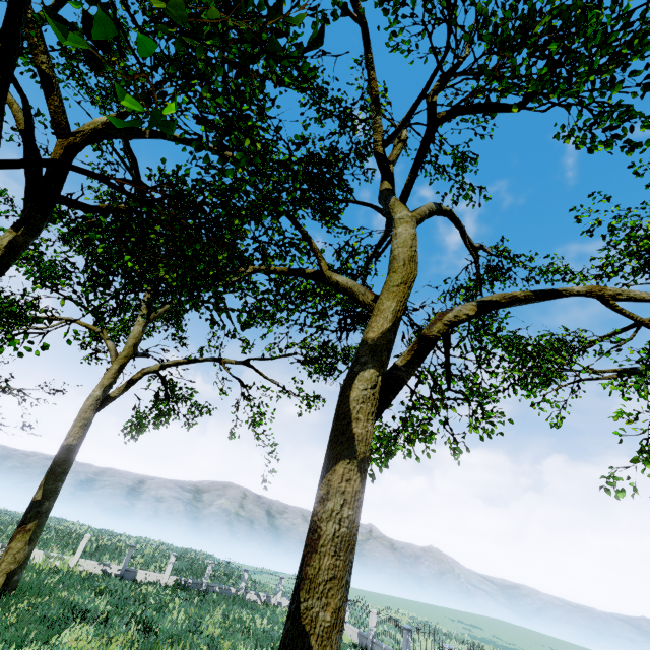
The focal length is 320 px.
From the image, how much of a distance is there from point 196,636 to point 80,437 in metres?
11.8

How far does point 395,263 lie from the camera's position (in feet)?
24.3

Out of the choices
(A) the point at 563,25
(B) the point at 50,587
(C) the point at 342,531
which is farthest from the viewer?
(B) the point at 50,587

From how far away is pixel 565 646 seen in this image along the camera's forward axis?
176 feet

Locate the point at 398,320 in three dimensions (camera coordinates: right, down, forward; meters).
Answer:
(1.51, -0.09, 6.67)

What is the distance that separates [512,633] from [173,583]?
60226mm

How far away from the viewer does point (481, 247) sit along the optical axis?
52.5 feet

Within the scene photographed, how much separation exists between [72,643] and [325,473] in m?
14.6

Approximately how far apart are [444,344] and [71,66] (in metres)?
16.1

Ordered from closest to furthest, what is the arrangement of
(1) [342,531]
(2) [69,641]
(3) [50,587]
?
1. (1) [342,531]
2. (2) [69,641]
3. (3) [50,587]

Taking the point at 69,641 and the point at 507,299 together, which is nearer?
the point at 507,299

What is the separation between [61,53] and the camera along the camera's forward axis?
10.9 metres

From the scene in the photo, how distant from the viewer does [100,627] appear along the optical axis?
556 inches

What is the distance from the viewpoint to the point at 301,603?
438cm

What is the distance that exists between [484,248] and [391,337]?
12.5m

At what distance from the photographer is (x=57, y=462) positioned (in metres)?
17.4

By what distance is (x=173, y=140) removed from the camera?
1115 centimetres

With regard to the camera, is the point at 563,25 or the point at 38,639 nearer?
the point at 563,25

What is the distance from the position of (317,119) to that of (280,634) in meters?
27.0

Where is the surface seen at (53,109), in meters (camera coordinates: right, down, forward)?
(-7.23, -5.74, 8.65)

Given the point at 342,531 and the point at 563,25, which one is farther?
the point at 563,25

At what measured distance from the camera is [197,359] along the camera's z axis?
2316 centimetres

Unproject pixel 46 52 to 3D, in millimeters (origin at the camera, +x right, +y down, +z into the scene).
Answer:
(-7385, -7224, 8609)
